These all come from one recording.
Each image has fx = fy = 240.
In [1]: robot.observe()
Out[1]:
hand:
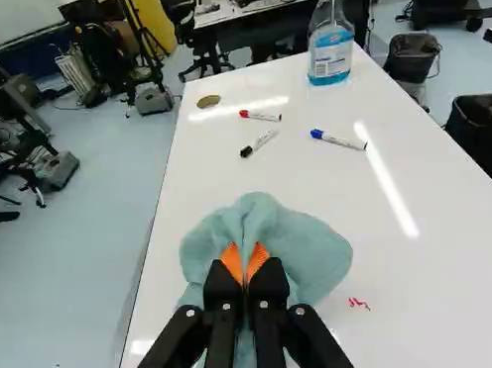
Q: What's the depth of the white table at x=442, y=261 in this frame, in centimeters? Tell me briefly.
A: It's about 30.6 centimetres away.
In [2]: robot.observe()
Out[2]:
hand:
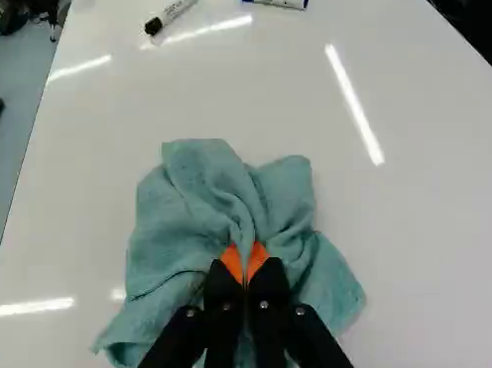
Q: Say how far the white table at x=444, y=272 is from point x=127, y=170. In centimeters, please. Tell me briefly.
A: That's roughly 30.9 centimetres.
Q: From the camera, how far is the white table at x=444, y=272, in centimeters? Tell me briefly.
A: Around 17.1 centimetres.
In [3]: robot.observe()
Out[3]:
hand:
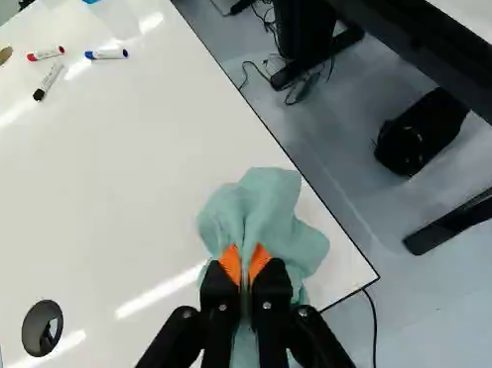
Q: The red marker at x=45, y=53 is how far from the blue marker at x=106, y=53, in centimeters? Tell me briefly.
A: 22.1 centimetres
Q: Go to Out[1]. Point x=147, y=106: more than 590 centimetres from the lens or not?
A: no
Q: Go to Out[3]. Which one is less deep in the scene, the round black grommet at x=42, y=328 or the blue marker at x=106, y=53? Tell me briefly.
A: The nearer one is the round black grommet.
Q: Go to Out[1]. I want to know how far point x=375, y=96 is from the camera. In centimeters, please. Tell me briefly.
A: Maybe 61.0 centimetres.
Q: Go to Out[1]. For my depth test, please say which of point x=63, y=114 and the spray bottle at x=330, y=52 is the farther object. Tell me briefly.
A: Point x=63, y=114, by depth.
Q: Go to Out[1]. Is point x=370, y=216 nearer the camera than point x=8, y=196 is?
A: yes
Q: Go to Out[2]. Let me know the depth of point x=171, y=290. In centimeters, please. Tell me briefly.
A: I'd say 16.4 centimetres.
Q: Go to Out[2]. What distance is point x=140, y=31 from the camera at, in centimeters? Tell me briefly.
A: 42.6 centimetres or so.
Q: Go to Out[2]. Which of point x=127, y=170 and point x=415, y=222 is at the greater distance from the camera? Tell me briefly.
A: Point x=127, y=170, I'd say.
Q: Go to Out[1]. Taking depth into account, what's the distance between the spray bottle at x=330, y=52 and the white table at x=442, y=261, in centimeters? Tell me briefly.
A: Close to 54.9 centimetres.
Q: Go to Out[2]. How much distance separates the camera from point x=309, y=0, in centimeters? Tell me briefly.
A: 39.4 centimetres.
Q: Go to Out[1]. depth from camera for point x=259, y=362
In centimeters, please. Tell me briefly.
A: Somewhere near 9.0 centimetres.
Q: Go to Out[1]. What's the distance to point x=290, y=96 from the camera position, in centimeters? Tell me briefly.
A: Roughly 69.0 centimetres from the viewpoint.
